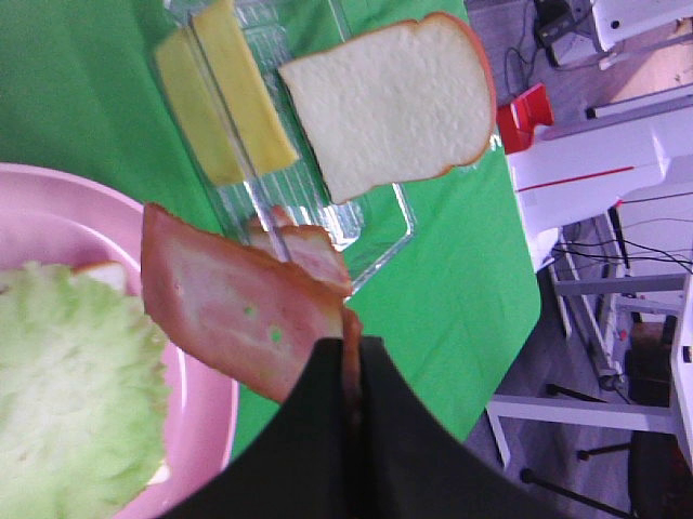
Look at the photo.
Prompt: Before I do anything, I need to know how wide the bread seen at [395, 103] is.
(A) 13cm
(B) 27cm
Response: A

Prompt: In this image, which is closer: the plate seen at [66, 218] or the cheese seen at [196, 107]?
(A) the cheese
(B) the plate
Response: B

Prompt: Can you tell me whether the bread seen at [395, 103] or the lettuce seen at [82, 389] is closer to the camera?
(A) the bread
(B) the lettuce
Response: B

